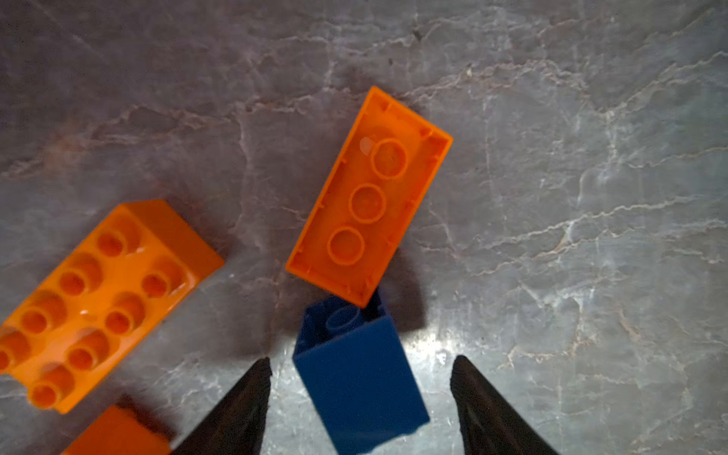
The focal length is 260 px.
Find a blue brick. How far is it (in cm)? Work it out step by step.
Pixel: (355, 386)
Endpoints: (307, 391), (404, 351)
Size in pixels = √((404 − 307)² + (391 − 351)²) = 105 px
True size ≈ 3.2 cm
Depth = focal length × true size ÷ size in pixels = 260 × 3.2 ÷ 105 = 7.9 cm
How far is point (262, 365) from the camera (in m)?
0.088
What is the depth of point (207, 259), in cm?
9.2
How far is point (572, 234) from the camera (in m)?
0.111
